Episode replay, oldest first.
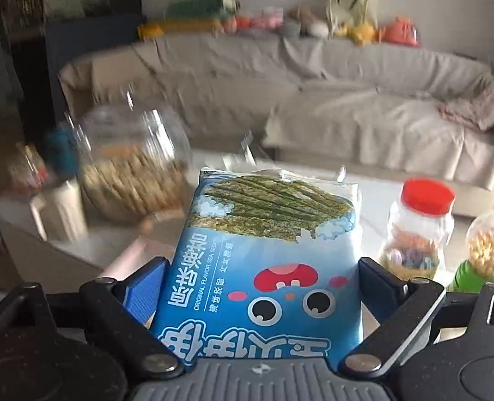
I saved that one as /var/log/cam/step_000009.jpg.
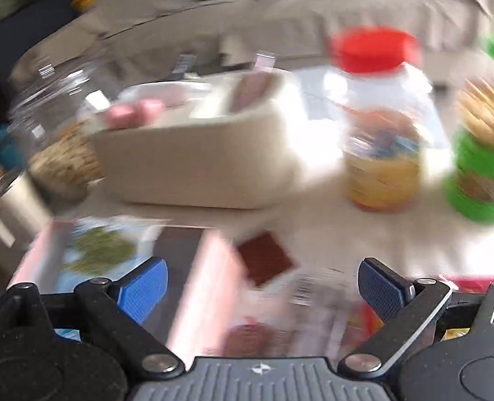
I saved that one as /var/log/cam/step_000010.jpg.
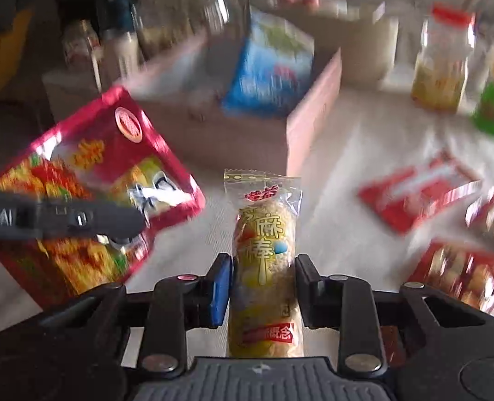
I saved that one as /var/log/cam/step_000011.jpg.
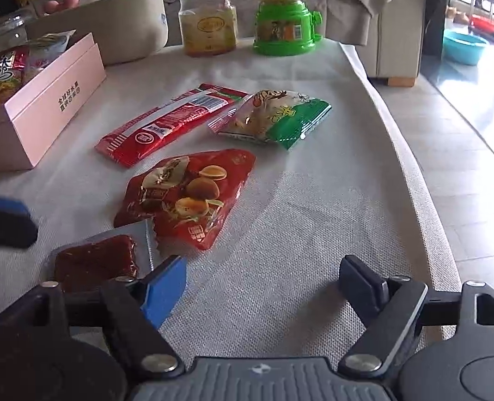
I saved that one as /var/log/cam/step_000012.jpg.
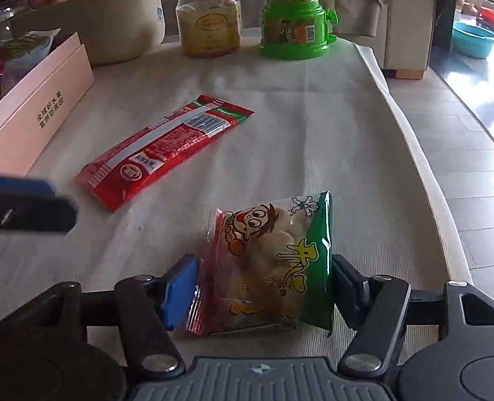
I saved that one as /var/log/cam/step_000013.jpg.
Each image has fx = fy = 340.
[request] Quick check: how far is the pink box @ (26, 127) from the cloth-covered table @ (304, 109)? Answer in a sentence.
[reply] The straight-line distance between the pink box @ (26, 127) and the cloth-covered table @ (304, 109) is 242 mm.
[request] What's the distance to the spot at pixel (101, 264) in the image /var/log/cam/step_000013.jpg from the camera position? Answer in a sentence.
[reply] The camera sees the spot at pixel (101, 264) in the image /var/log/cam/step_000013.jpg at a depth of 180 mm.
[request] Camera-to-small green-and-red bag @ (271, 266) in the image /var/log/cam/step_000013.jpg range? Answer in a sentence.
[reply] The range from the camera to the small green-and-red bag @ (271, 266) in the image /var/log/cam/step_000013.jpg is 129 mm.
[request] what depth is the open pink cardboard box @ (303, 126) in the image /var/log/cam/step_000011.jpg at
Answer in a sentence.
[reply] The picture puts the open pink cardboard box @ (303, 126) in the image /var/log/cam/step_000011.jpg at a depth of 307 mm.
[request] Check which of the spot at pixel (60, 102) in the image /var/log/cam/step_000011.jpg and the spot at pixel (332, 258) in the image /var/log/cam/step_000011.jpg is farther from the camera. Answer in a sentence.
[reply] Between the spot at pixel (332, 258) in the image /var/log/cam/step_000011.jpg and the spot at pixel (60, 102) in the image /var/log/cam/step_000011.jpg, the one that lies farther from the camera is the spot at pixel (60, 102) in the image /var/log/cam/step_000011.jpg.
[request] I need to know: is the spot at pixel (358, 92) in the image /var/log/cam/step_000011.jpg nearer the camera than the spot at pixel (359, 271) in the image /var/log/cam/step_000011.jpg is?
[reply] No.
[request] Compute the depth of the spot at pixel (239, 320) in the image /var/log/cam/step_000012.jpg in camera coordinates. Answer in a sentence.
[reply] The spot at pixel (239, 320) in the image /var/log/cam/step_000012.jpg sits 150 mm from the camera.
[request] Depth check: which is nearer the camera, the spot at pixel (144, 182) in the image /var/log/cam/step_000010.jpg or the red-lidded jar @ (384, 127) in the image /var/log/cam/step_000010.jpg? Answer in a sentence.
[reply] Weighing the spot at pixel (144, 182) in the image /var/log/cam/step_000010.jpg against the red-lidded jar @ (384, 127) in the image /var/log/cam/step_000010.jpg for camera distance, the nearer is the red-lidded jar @ (384, 127) in the image /var/log/cam/step_000010.jpg.
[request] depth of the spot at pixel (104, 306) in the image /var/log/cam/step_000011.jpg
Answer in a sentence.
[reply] Along the camera's viewing axis, the spot at pixel (104, 306) in the image /var/log/cam/step_000011.jpg is 80 mm out.
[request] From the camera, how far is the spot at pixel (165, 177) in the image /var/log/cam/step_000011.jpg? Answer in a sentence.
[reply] Measured from the camera, the spot at pixel (165, 177) in the image /var/log/cam/step_000011.jpg is 204 mm away.
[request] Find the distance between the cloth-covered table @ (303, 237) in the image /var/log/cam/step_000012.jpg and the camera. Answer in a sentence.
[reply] The distance from the camera to the cloth-covered table @ (303, 237) in the image /var/log/cam/step_000012.jpg is 182 mm.
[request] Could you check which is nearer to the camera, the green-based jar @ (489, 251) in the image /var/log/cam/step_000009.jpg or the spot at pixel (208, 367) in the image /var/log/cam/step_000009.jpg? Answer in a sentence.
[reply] Between the spot at pixel (208, 367) in the image /var/log/cam/step_000009.jpg and the green-based jar @ (489, 251) in the image /var/log/cam/step_000009.jpg, the nearer to the camera turns out to be the spot at pixel (208, 367) in the image /var/log/cam/step_000009.jpg.
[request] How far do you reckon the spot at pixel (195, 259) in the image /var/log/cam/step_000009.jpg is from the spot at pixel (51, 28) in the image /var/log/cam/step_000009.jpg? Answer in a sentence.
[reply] The spot at pixel (195, 259) in the image /var/log/cam/step_000009.jpg and the spot at pixel (51, 28) in the image /var/log/cam/step_000009.jpg sit about 2114 mm from each other.
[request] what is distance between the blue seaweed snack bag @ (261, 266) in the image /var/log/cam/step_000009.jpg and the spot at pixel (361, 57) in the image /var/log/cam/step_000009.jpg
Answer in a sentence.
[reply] The distance from the blue seaweed snack bag @ (261, 266) in the image /var/log/cam/step_000009.jpg to the spot at pixel (361, 57) in the image /var/log/cam/step_000009.jpg is 1958 mm.
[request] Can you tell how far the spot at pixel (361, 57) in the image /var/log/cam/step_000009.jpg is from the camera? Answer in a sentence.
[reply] The estimated depth of the spot at pixel (361, 57) in the image /var/log/cam/step_000009.jpg from the camera is 1776 mm.
